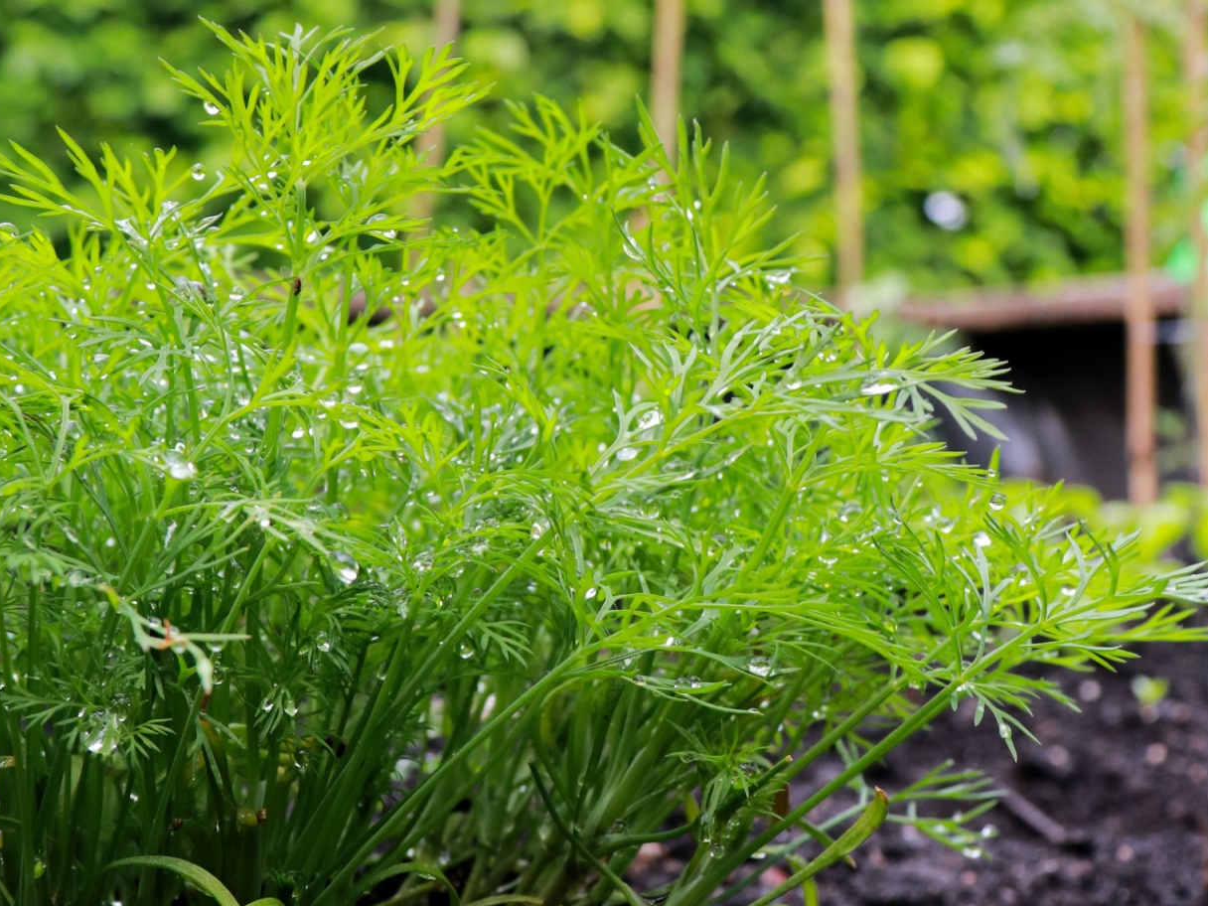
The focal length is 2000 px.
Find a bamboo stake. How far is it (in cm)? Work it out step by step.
Position in the image: (1140, 264)
Edge pixels: (1132, 16), (1145, 503)
Apparent size = sqrt((1145 - 1132)^2 + (503 - 16)^2) = 487 px
Physical size: about 26.2 cm
Distance = focal length * physical size / apparent size = 2000 * 26.2 / 487 = 107.6 cm
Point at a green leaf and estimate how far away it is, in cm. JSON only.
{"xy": [222, 901], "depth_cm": 44.0}
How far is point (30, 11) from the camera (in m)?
1.478
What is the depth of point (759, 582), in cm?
44.4
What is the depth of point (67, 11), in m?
1.466
